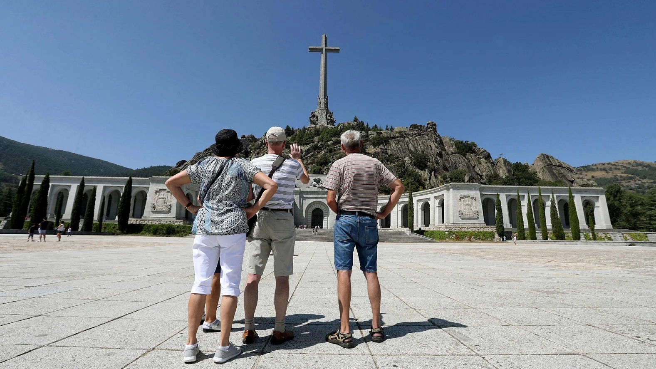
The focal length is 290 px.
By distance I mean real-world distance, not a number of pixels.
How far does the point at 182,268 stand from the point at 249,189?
584 cm

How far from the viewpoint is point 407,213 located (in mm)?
45469

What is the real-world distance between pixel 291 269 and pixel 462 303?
8.69 feet

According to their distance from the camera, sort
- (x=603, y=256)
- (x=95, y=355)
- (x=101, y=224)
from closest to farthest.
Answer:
(x=95, y=355) → (x=603, y=256) → (x=101, y=224)

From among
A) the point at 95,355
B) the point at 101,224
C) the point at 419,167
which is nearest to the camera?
the point at 95,355

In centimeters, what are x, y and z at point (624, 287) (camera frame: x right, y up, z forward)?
(549, -191, 545)

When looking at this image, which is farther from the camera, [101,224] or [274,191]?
[101,224]

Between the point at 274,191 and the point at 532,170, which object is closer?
the point at 274,191

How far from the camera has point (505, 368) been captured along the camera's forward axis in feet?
6.66

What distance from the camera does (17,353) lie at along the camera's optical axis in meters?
2.14

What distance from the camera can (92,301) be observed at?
3.80 meters

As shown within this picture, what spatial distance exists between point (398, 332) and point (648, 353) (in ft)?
6.37

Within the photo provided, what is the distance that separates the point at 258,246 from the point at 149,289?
3.01m

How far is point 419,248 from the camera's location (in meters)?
19.8

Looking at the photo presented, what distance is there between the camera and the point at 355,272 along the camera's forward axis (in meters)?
7.32

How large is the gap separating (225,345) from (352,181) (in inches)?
72.5

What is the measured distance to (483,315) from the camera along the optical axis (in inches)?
136

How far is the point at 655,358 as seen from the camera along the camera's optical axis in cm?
223

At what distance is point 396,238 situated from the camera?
99.8 feet

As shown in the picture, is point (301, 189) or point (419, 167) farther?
point (419, 167)

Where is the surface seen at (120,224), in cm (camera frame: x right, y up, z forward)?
(-2431, -462, 3434)

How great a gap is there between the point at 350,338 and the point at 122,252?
12623mm

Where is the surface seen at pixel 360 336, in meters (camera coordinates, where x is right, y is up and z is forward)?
(0.30, -1.43, 2.77)
